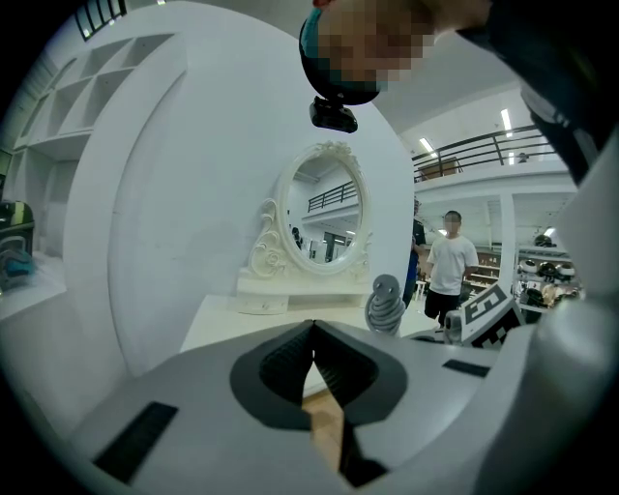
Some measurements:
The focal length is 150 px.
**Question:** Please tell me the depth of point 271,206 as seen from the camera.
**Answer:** 21.4 in.

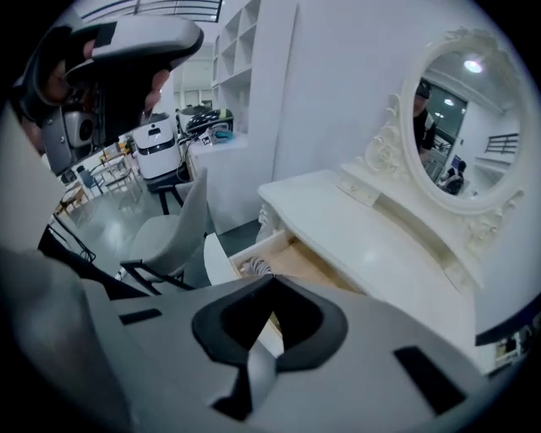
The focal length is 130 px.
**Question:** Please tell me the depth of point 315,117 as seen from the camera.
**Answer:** 21.8 in.

